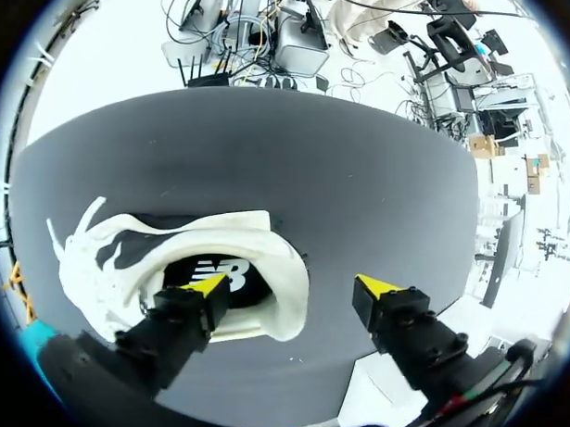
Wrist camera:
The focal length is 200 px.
Where along the depth axis is the bare dark counter at [361, 195], counting from the camera? No need to be exact. Answer: 224 mm
Could you estimate how far point [244, 125] is from the camera? No need to be exact. Answer: 185 mm
At what distance from the camera does the dark insole at [236, 271] appear? No need to be exact. Answer: 161 mm
